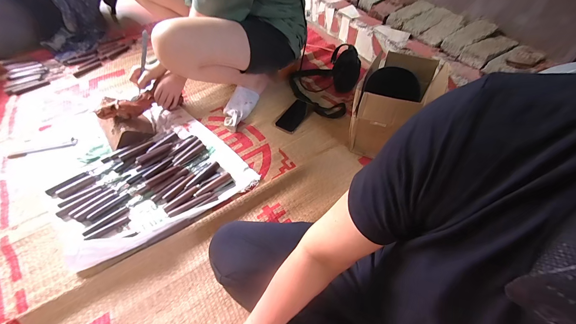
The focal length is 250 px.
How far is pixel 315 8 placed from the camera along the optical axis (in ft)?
3.95

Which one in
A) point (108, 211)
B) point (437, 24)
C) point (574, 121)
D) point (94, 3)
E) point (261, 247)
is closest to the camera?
point (574, 121)

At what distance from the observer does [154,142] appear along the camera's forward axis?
786 mm

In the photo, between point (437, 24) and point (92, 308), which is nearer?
point (92, 308)

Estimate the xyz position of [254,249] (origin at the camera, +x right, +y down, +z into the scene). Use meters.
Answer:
(-0.066, 0.170, 0.479)

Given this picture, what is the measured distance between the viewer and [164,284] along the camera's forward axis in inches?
21.98

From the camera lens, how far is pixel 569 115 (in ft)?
0.46

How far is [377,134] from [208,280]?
0.57 meters

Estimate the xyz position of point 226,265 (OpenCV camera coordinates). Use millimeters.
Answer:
(-117, 196, 466)

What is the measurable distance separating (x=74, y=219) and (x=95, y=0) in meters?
1.06

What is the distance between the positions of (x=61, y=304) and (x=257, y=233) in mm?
438

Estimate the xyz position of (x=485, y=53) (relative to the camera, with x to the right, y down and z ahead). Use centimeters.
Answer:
(63.0, -34.8, 78.4)

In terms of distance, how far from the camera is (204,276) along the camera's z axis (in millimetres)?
569

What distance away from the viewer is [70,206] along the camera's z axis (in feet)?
2.14

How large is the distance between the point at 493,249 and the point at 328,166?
0.58 meters

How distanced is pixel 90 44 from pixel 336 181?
1.23 metres

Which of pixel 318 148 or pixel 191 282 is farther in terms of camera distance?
pixel 318 148

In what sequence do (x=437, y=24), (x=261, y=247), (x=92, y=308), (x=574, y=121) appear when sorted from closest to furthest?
1. (x=574, y=121)
2. (x=261, y=247)
3. (x=92, y=308)
4. (x=437, y=24)

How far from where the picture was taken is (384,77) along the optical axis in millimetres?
634

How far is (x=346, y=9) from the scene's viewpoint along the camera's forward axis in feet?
3.55

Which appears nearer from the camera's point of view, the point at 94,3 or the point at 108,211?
the point at 108,211

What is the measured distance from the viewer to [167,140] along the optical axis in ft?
2.56

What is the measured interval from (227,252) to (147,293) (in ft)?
0.80
